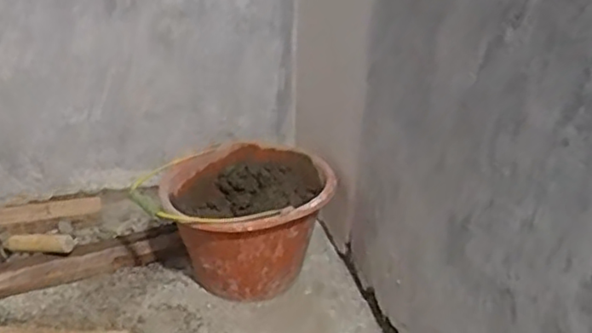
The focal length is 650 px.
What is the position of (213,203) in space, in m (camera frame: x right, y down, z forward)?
(-0.151, 0.067, 1.162)

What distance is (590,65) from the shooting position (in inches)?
21.19

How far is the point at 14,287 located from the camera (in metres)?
1.078

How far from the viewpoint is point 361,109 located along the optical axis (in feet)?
3.390

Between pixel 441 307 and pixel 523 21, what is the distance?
36.9 centimetres

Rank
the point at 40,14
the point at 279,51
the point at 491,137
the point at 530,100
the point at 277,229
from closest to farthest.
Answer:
the point at 530,100
the point at 491,137
the point at 277,229
the point at 40,14
the point at 279,51

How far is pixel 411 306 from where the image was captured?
0.915m

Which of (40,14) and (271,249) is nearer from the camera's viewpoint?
(271,249)

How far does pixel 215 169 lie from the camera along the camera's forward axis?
1.189 metres

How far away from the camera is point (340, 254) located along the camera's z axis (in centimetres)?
120.7

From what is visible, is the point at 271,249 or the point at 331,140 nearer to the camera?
the point at 271,249

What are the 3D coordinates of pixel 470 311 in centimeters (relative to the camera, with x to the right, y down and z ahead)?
(20.0, 16.7, 75.2)

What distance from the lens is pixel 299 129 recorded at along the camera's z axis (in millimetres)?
1260

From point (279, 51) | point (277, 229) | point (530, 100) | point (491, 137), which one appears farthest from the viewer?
point (279, 51)

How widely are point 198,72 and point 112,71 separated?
17.3 cm

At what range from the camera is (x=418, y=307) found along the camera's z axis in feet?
2.922

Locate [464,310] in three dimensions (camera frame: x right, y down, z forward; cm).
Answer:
(19.6, 16.9, 76.4)

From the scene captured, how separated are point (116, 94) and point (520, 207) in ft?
2.902

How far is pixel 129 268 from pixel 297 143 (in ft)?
1.327

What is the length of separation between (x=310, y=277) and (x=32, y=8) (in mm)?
696

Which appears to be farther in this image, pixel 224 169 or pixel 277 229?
pixel 224 169

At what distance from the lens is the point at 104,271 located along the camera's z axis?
1.131 m

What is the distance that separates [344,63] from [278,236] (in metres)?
0.303
